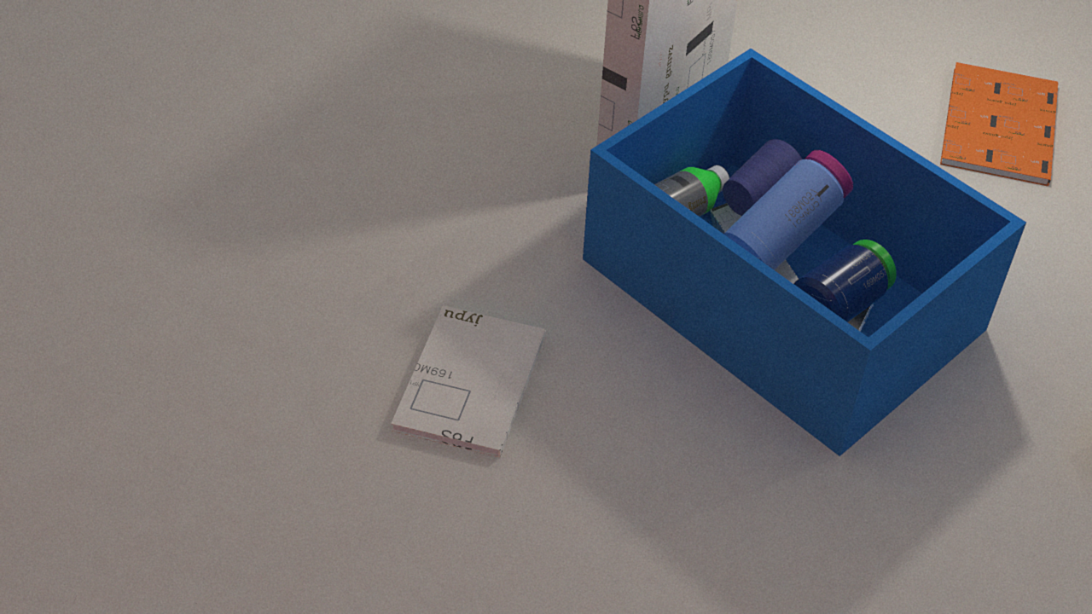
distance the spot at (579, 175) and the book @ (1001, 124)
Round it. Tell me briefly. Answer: approx 0.5 meters
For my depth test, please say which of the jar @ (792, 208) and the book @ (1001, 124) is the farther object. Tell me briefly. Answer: The book, I'd say.
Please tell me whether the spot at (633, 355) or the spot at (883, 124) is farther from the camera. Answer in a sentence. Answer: The spot at (883, 124) is further away.
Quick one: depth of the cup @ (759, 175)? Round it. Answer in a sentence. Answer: I'd say 1.7 meters.
